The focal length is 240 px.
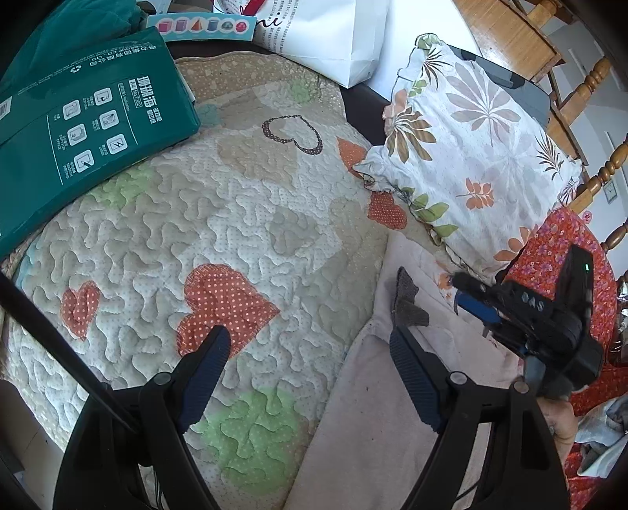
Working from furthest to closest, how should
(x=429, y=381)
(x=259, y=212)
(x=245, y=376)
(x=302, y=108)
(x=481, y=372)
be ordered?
1. (x=302, y=108)
2. (x=481, y=372)
3. (x=259, y=212)
4. (x=245, y=376)
5. (x=429, y=381)

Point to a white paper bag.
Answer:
(334,31)

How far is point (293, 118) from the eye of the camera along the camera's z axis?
15.09 inches

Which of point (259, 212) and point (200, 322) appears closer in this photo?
point (200, 322)

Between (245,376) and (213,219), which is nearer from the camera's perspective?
(245,376)

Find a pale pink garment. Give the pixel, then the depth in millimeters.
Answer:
(373, 411), 208 millimeters

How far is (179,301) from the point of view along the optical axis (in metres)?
0.178

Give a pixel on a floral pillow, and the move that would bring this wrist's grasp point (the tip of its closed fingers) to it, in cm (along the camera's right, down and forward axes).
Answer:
(471,137), offset (30.7, -27.5, 20.8)

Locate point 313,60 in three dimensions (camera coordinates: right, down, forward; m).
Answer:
(0.005, -0.435, 0.382)

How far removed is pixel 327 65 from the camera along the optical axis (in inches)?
15.50

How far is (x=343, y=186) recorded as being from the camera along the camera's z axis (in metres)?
0.357

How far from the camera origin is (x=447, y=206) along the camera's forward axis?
1.289ft

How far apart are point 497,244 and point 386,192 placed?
0.866 ft

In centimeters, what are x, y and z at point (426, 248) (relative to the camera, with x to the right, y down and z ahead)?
(20.7, -2.6, 39.9)

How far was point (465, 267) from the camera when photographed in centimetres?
43.2

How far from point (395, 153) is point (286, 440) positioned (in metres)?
0.460

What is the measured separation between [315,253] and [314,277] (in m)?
0.029

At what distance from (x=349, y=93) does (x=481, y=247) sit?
462mm

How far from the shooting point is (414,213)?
42.5cm

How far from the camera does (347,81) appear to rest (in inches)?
16.73

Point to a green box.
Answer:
(79, 130)
